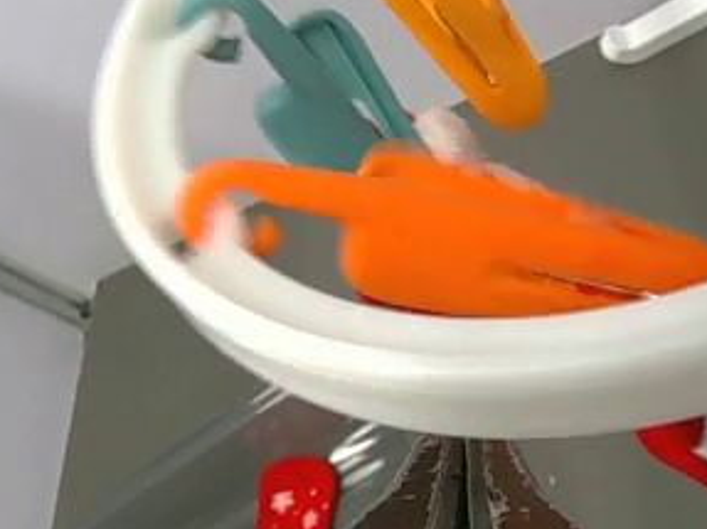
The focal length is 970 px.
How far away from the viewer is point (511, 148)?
2.828 feet

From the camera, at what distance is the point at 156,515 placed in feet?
2.866

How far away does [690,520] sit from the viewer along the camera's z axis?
59.8 centimetres

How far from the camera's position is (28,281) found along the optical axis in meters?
1.181

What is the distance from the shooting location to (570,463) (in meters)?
0.676

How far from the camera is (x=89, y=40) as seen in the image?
34.51 inches

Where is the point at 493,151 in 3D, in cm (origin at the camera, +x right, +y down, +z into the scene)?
(12.9, -10.3, 87.5)

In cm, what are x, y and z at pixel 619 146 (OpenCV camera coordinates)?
(22.0, -9.8, 78.1)

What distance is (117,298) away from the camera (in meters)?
1.181

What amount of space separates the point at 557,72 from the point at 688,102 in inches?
5.77

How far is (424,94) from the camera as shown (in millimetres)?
918

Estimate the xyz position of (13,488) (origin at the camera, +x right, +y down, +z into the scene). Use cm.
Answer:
(-36.8, 24.7, 110.5)

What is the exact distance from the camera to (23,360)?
1.164m
